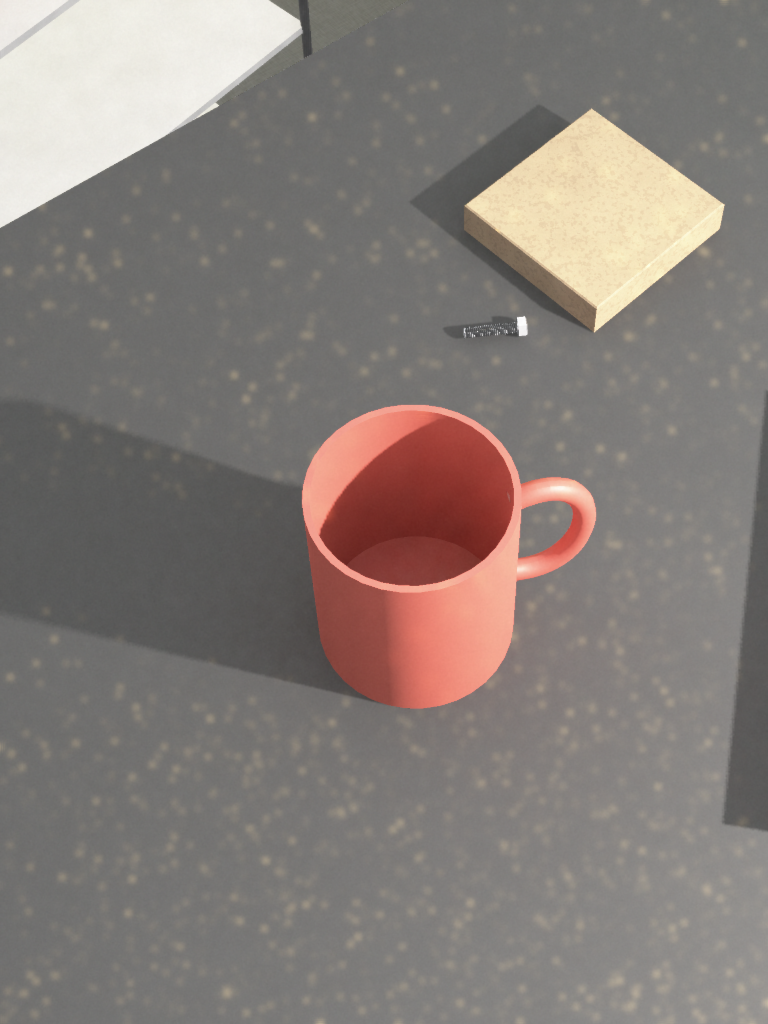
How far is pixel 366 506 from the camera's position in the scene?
0.815 m

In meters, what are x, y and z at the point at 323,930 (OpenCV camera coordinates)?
(-0.025, 0.175, 0.759)

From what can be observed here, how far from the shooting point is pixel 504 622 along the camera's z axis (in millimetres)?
788

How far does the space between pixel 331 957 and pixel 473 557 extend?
0.198 meters

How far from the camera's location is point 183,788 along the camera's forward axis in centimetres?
79.4

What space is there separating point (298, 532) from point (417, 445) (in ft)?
0.332

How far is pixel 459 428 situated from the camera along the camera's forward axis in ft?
2.498

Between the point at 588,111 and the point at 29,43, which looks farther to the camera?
the point at 29,43

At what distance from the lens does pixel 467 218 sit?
0.937 m

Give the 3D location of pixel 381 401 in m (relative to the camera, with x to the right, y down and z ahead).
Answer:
(-0.001, -0.055, 0.895)

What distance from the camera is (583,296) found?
89.8 cm

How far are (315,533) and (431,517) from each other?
0.115 metres

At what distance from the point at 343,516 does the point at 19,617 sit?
0.161 metres

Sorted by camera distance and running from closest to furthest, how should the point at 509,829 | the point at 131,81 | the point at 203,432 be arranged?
the point at 509,829 < the point at 203,432 < the point at 131,81

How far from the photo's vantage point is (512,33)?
3.344ft

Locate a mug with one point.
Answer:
(419,530)

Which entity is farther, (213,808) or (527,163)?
(527,163)

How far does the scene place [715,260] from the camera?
3.061ft
